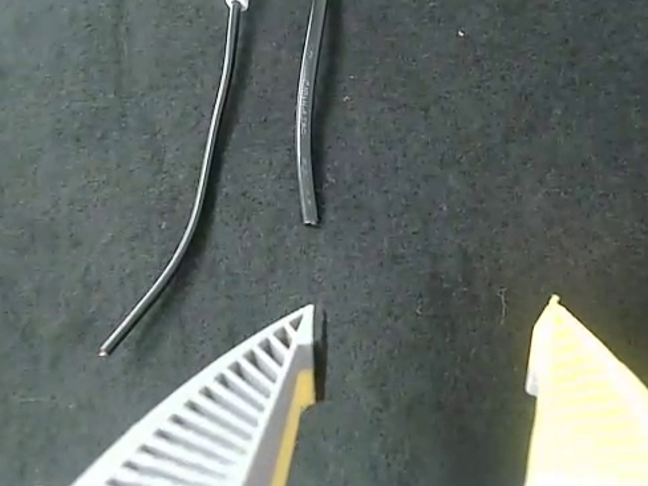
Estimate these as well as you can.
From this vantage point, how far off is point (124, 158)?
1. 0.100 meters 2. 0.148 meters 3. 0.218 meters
3.
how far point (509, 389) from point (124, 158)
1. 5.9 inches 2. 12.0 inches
1.
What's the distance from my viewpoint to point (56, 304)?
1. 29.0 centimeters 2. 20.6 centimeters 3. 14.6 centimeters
2.
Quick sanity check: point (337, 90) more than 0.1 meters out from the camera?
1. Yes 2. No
1.
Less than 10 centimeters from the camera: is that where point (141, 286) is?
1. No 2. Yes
1.
